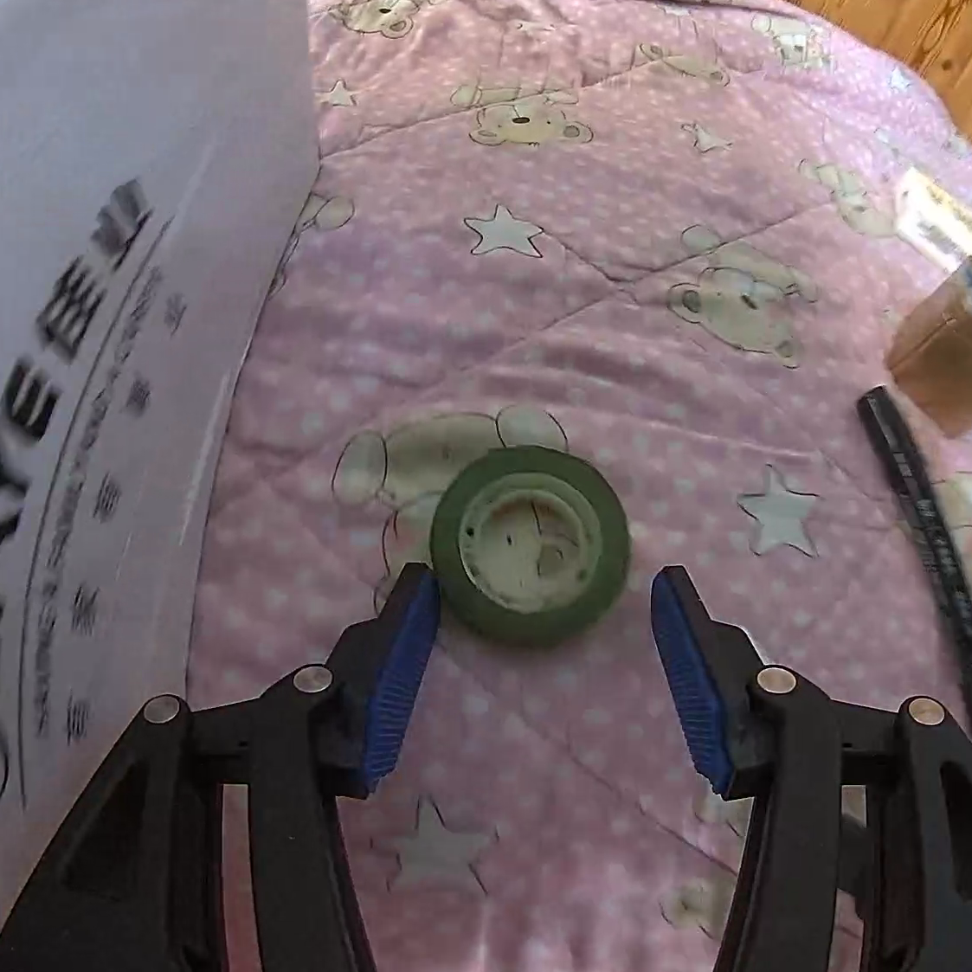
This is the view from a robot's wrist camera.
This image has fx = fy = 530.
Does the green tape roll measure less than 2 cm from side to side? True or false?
False
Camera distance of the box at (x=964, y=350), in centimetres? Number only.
14.8
